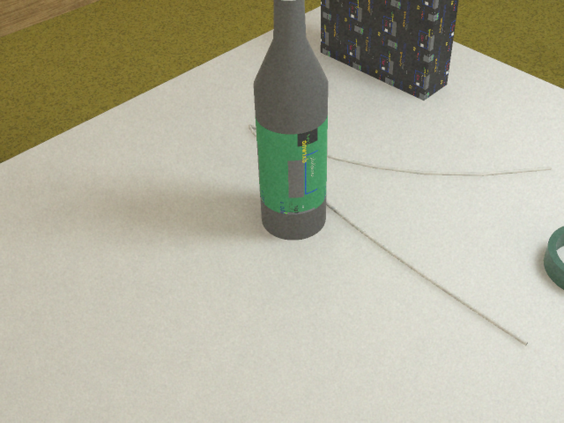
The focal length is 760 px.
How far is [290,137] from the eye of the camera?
775mm

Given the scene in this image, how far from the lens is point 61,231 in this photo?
89.5cm

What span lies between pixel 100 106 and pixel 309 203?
6.765ft

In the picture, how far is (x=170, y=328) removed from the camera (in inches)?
30.84

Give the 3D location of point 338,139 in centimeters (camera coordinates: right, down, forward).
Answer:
(7.5, -9.5, 101.1)

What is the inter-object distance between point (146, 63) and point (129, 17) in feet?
1.299

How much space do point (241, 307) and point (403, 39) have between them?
0.461 meters

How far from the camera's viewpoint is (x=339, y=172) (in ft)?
3.154

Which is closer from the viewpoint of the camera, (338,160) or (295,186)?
(295,186)

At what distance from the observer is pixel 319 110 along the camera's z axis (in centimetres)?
76.8

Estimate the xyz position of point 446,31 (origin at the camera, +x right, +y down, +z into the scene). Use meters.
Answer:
(0.220, -0.242, 1.025)

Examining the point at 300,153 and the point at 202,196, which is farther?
the point at 202,196

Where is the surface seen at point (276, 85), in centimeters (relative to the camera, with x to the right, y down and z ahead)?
(-0.6, -12.3, 74.5)

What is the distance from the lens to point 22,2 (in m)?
3.124

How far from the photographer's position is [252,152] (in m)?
0.997

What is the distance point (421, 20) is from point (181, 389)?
573 mm

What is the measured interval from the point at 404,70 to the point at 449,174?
0.197 m

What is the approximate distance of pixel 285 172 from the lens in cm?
80.7

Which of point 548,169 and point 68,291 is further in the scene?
point 548,169

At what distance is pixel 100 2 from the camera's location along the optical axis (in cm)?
334.4

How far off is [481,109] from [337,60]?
0.765 feet
